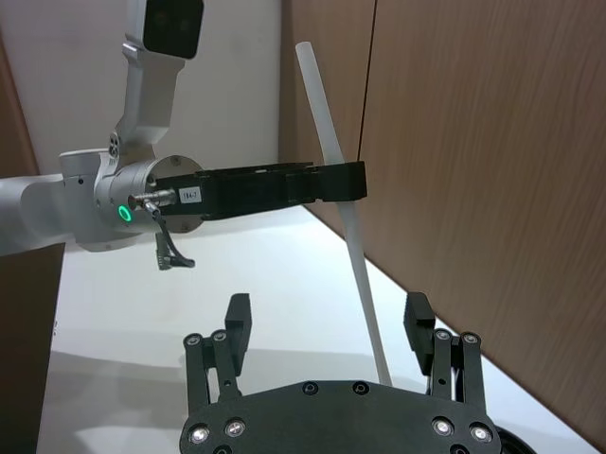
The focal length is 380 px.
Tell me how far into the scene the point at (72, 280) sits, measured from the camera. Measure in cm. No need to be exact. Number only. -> 57
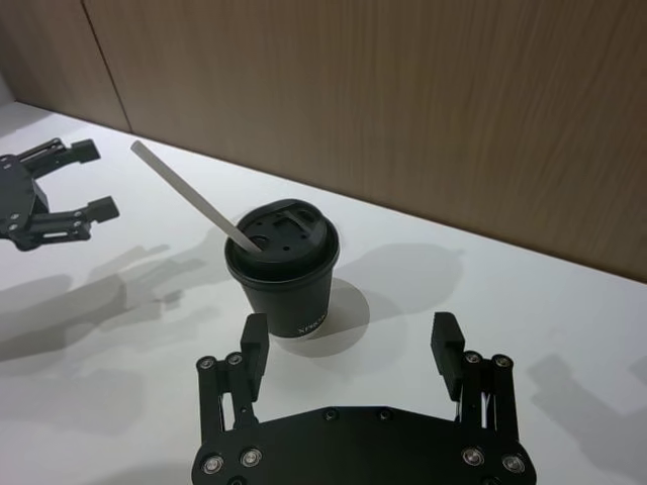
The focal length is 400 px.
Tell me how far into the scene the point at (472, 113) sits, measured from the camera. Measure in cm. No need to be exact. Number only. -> 37
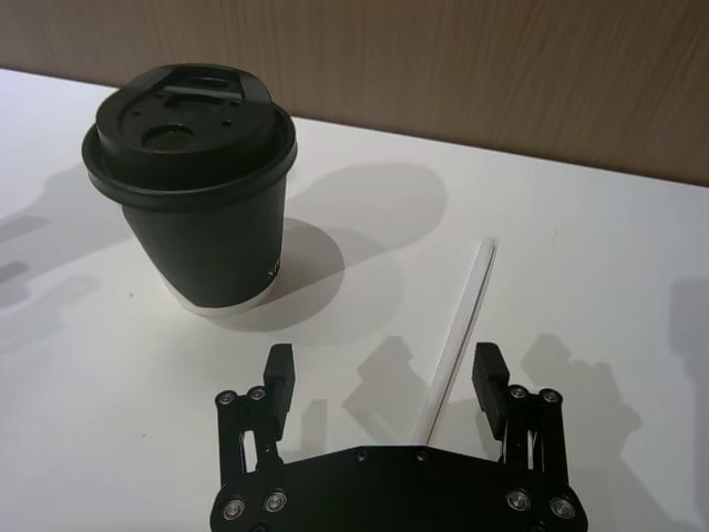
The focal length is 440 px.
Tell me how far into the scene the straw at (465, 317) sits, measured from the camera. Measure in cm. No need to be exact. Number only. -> 25
